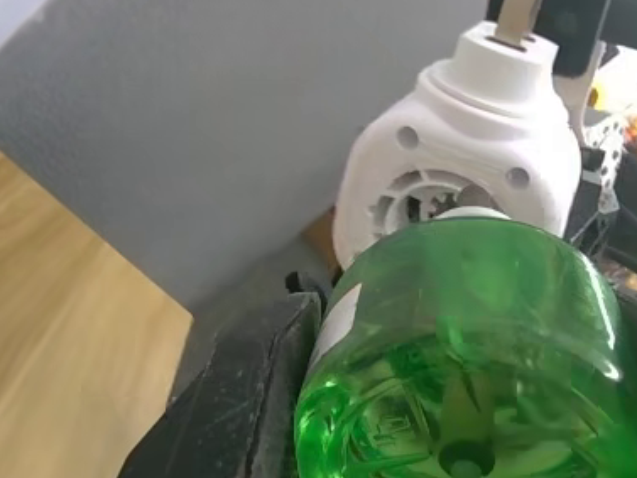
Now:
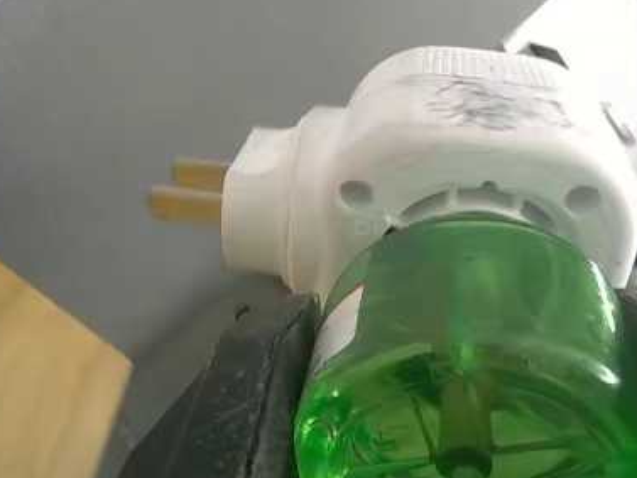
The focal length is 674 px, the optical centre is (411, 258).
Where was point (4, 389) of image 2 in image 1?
[86, 333]
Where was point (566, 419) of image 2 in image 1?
on the gripper
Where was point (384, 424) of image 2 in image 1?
moved
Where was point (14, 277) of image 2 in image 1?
[91, 233]
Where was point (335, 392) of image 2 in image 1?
moved
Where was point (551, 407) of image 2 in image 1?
on the gripper
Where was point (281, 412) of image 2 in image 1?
on the gripper
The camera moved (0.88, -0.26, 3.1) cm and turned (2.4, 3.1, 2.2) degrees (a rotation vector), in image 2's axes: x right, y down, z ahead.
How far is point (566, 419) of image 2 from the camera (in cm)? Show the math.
Match in image 1: it moves with the camera, so can't triangulate
Depth ≈ 7.4 cm
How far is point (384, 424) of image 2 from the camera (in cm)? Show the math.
Match in image 1: it moved, so can't triangulate
Depth ≈ 7.8 cm
